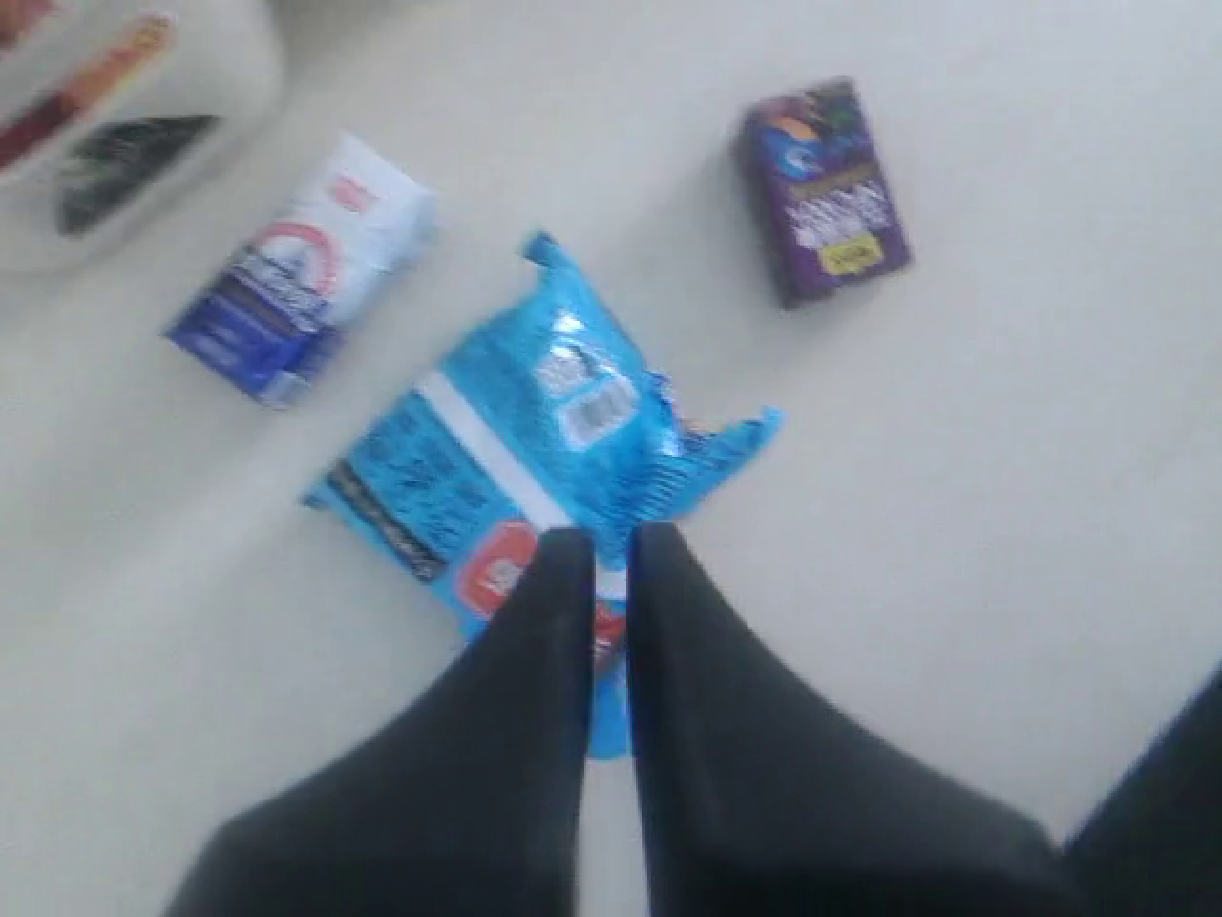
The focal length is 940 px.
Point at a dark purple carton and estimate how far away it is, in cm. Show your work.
Pixel: (821, 195)
Endpoints: (790, 96), (849, 283)
Apparent size = sqrt((849 - 790)**2 + (283 - 96)**2) = 196 px
Real size ~ 8.1 cm
Distance from the camera = focal length * real size / apparent size = 940 * 8.1 / 196 = 38.8 cm
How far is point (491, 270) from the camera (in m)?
0.397
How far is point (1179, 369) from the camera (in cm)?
39.8
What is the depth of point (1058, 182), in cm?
41.4
